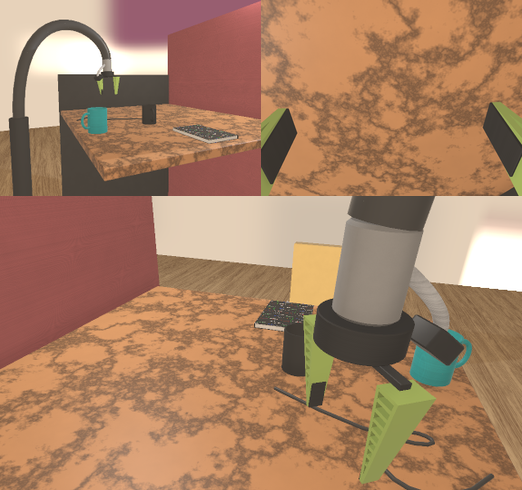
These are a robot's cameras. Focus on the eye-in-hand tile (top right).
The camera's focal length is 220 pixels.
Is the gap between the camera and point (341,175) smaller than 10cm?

No.

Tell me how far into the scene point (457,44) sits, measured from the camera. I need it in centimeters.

22.1cm.

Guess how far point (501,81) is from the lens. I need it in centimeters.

24.4cm.

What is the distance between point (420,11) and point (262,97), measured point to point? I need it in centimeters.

20.7cm.

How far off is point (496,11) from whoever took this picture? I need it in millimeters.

202mm.

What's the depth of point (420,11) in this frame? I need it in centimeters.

20.3cm.

